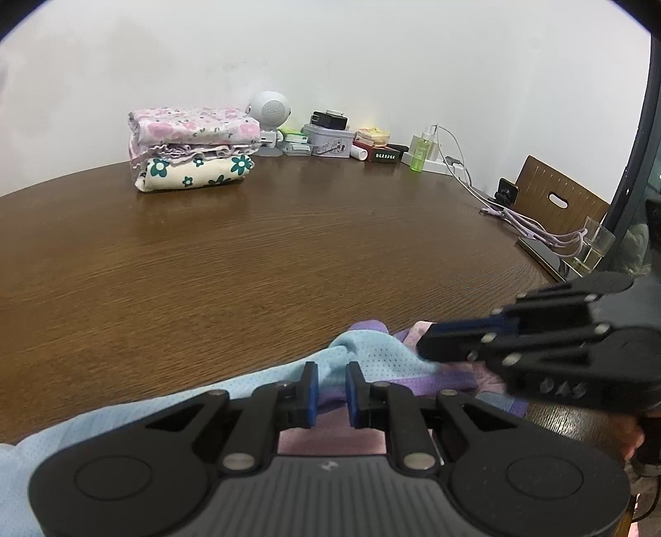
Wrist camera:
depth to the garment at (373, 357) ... 7.0 inches
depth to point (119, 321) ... 6.6 inches
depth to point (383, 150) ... 27.2 inches
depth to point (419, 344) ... 7.1 inches
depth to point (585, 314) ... 5.2 inches
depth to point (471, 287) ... 11.8 inches
